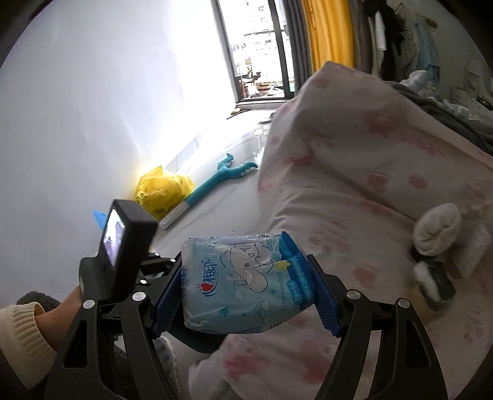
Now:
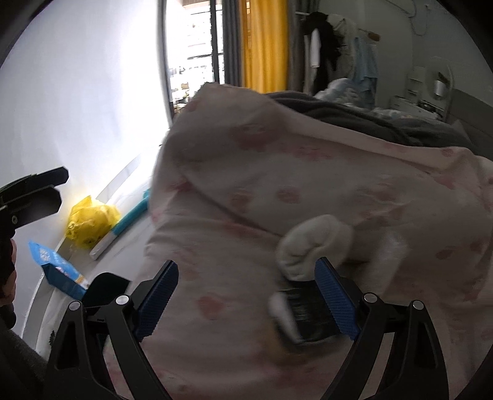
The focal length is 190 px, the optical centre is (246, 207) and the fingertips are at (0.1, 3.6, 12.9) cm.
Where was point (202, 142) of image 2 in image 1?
[335, 120]
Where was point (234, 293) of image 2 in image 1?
[382, 264]
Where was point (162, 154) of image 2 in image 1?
[290, 125]
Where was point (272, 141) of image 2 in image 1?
[394, 129]
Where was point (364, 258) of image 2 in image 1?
[461, 242]
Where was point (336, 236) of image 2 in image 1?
[457, 221]
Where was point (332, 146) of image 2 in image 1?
[442, 144]
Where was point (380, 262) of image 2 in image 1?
[474, 246]
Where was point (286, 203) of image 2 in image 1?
[416, 188]
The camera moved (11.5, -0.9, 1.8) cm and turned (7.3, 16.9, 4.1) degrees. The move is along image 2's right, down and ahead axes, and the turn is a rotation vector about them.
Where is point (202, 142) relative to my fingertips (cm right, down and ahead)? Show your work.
Same point in image 1: (335, 120)
Lens distortion: too large to triangulate
Depth by eye ≈ 26.8 cm
Right of the camera ≈ -6.5 cm
Down from the camera ≈ -9.8 cm
Offset = (right, down, depth) - fingertips = (-6.5, -9.8, 26.8) - (0.1, 3.6, 12.9) = (-6.6, -13.4, 13.9) cm
Between the fingers? no
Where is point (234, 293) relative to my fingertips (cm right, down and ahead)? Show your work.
Same point in image 1: (382, 264)
Lens distortion: too large to triangulate
Depth by eye ≈ 17.6 cm
Right of the camera ≈ -1.2 cm
Down from the camera ≈ 8.6 cm
Offset = (right, down, depth) - fingertips = (-1.2, 8.6, 17.6) - (0.1, 3.6, 12.9) = (-1.3, 5.0, 4.7) cm
Between the fingers? no
